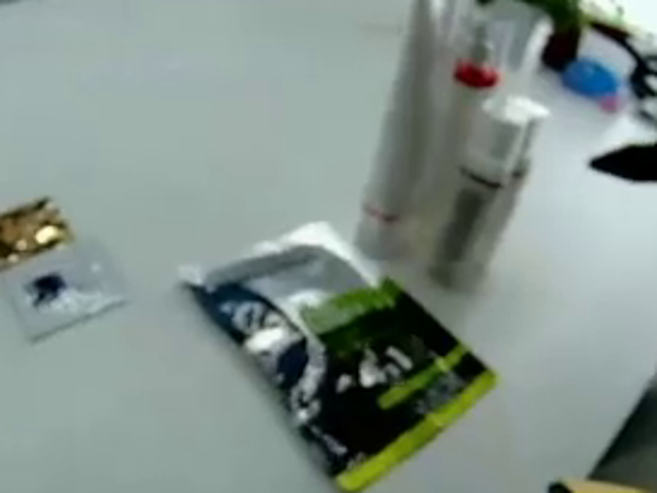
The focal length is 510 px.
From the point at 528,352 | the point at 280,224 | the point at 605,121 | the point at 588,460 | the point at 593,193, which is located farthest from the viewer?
the point at 605,121

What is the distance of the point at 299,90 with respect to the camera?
55.9cm

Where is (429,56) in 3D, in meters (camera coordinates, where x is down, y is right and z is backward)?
(-0.101, 0.057, -0.258)

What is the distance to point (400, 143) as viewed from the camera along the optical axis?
0.293 meters

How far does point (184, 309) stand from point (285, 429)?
90 mm

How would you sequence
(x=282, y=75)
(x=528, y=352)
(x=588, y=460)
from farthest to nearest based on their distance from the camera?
(x=282, y=75)
(x=528, y=352)
(x=588, y=460)

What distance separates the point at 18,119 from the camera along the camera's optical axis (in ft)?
1.345

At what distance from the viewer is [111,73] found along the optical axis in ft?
1.729

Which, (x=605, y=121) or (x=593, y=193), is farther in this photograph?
(x=605, y=121)

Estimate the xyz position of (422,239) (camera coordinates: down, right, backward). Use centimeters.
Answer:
(-0.5, 6.5, -35.0)

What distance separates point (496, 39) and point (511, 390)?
21.5 cm

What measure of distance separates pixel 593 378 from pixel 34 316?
0.338 meters

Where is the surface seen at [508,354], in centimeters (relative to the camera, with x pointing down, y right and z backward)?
(6.4, 11.2, -29.4)

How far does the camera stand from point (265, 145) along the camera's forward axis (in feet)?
1.434

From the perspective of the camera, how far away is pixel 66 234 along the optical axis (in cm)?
29.7

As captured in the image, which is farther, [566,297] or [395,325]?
[566,297]

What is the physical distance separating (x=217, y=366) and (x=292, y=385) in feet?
0.127

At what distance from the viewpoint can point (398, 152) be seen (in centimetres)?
29.6

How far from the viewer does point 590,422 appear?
263mm

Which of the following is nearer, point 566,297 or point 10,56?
point 566,297

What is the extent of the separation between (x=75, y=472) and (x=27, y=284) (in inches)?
4.95

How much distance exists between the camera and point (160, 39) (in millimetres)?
649
